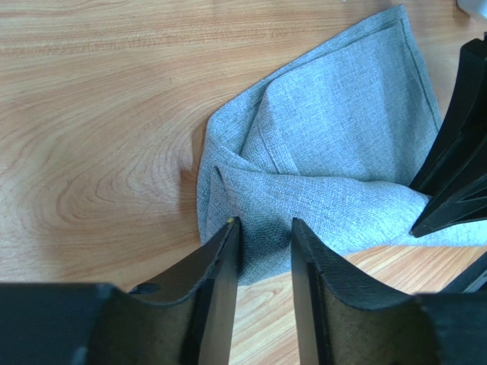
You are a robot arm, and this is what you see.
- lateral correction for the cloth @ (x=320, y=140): Right
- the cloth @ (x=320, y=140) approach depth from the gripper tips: 81 mm
